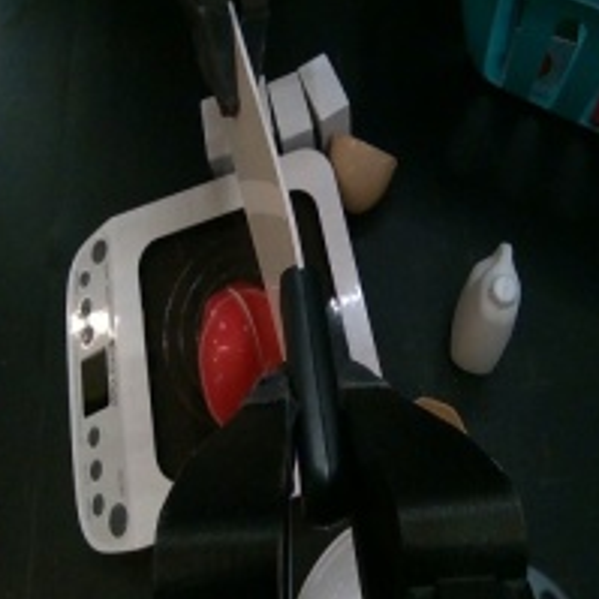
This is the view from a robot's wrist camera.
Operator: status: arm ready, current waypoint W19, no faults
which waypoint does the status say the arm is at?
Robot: W19
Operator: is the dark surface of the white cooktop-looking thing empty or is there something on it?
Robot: something red is on it
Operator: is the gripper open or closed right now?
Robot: closed on something
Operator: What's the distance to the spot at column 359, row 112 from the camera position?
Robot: roughly 364mm
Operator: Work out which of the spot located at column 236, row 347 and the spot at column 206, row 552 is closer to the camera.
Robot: the spot at column 206, row 552
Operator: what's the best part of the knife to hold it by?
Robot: the handle, not the blade
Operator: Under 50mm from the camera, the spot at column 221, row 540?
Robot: no
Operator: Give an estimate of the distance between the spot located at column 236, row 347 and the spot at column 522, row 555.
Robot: roughly 186mm
